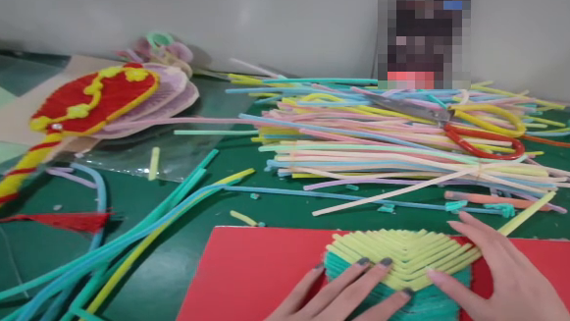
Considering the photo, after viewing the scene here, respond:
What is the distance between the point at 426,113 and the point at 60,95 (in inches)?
16.70

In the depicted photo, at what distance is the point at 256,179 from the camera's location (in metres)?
0.350

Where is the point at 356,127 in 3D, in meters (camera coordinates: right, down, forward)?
(0.079, -0.050, 0.342)

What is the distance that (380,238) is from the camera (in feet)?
0.835

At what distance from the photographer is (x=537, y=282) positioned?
0.570 ft

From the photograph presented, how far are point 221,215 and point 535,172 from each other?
33.2 centimetres

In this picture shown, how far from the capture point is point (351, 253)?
24.9 cm

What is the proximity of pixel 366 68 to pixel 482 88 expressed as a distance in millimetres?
164

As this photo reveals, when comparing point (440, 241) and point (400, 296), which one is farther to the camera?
point (440, 241)

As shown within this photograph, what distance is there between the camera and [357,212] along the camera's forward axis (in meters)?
0.296

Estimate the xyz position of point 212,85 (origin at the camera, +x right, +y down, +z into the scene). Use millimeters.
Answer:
(-92, -134, 490)

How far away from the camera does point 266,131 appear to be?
0.362 metres

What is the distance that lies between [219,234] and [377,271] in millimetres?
147

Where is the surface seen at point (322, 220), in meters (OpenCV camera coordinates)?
(0.036, 0.079, 0.296)

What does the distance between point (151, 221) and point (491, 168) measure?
1.116 ft

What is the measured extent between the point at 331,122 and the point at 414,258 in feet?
0.696

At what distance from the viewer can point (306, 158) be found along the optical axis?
0.324 m

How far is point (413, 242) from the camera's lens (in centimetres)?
24.7

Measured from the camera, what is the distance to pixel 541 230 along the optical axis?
0.248 meters
